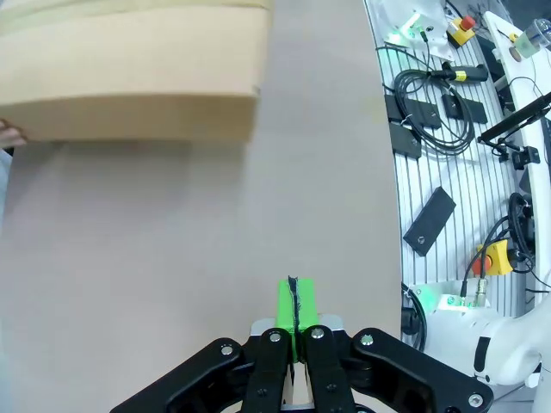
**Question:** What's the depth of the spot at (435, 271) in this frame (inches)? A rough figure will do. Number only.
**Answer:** 23

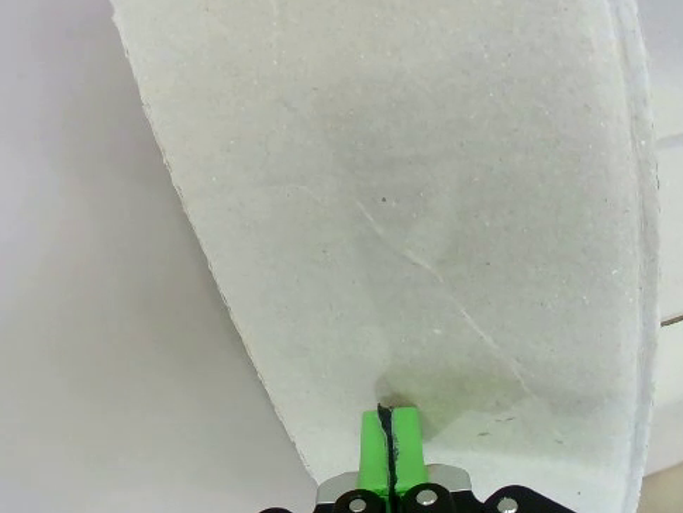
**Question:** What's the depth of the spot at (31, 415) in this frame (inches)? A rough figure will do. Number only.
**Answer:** 10

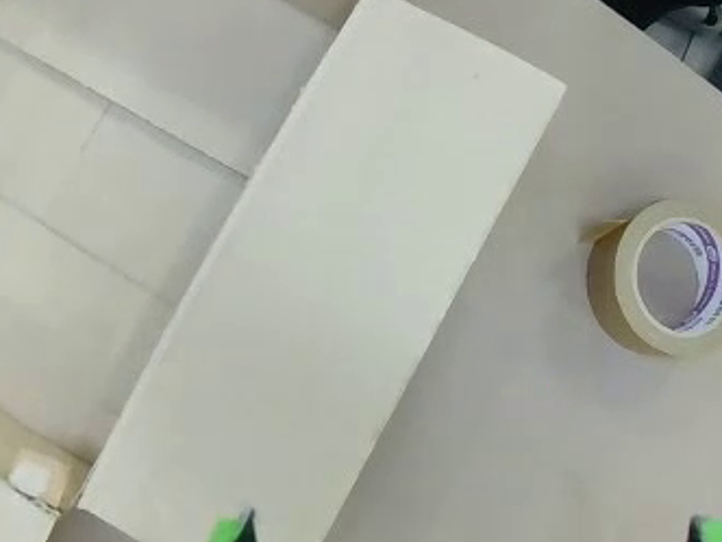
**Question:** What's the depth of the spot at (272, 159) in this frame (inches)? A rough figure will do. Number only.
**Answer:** 17

